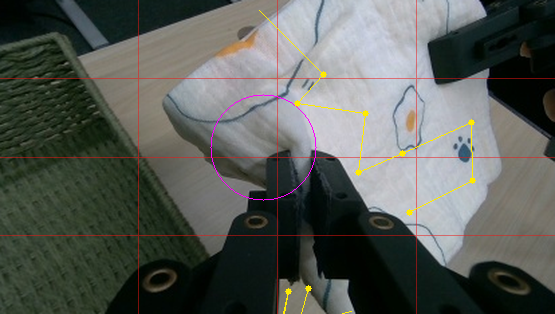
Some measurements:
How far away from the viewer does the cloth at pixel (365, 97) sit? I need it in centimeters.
12 cm
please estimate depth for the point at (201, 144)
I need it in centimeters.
11 cm
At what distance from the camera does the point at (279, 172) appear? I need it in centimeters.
9 cm
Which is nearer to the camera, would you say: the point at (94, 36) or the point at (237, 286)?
the point at (237, 286)
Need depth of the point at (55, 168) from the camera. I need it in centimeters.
29 cm
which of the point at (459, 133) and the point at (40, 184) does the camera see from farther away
the point at (40, 184)
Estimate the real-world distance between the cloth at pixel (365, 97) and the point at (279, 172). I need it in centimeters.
6 cm
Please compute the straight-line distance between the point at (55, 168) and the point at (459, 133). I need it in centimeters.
36 cm
